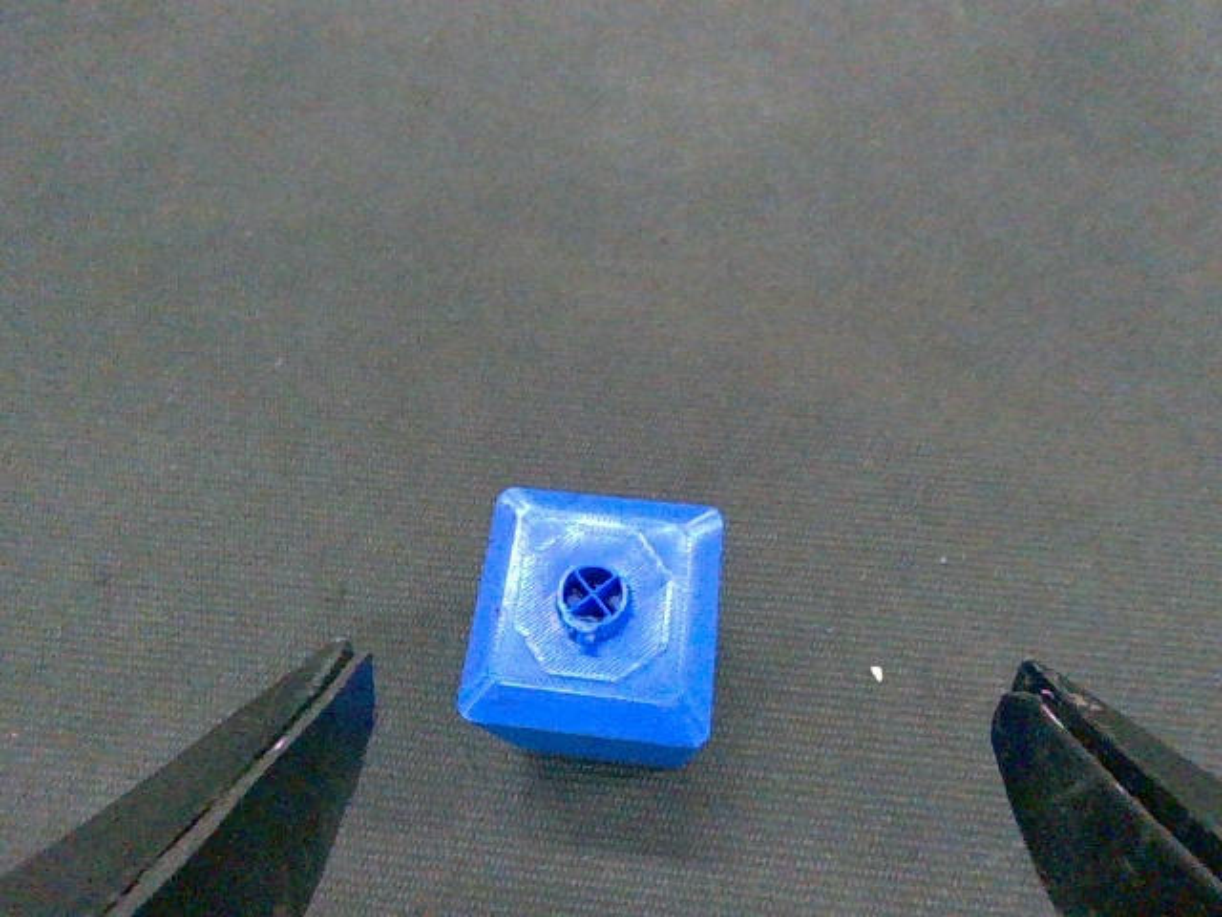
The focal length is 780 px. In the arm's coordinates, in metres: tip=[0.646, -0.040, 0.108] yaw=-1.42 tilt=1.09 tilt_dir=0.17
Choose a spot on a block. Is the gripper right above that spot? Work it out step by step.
Block: pixel (596, 627)
Where the gripper would land: (687, 720)
Gap right in the image: about -0.015 m
Gap up in the image: about 0.014 m
Image right, in the arm's axes = (cos(yaw), sin(yaw)) = (cos(-1.42), sin(-1.42)) = (0.150, -0.989)
Image up, in the arm's axes = (-sin(yaw), cos(yaw)) = (0.989, 0.150)
Move = gap right * image right + gap up * image up = -0.015 * (0.150, -0.989) + 0.014 * (0.989, 0.150) = (0.012, 0.017) m
Goal = tip + move = (0.646, -0.040) + (0.012, 0.017) = (0.658, -0.023) m
Distance to move = sqrt(0.012^2 + 0.017^2) = 0.021 m
Lined up (within 0.02 m)? 0.021 >= 0.02, so no
